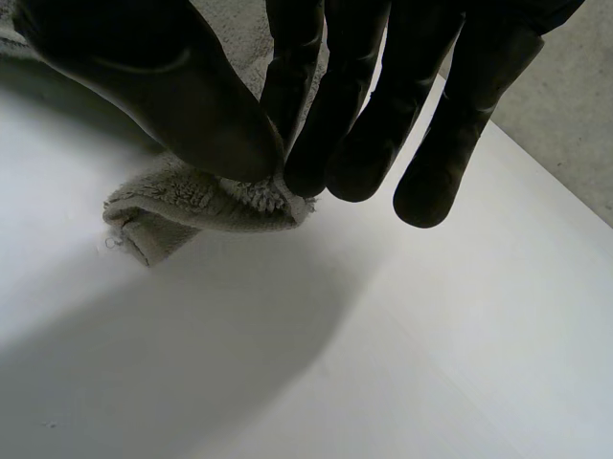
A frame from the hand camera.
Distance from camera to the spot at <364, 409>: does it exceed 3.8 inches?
yes
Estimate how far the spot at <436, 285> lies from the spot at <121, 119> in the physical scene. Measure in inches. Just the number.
7.9
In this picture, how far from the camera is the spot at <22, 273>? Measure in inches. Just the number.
4.8
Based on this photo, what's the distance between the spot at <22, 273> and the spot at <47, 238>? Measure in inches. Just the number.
0.6
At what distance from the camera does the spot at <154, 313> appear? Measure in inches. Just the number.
5.4
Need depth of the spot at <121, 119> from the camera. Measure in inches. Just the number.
7.2
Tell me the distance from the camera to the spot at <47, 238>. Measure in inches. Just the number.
5.2
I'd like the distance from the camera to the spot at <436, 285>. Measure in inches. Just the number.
9.2
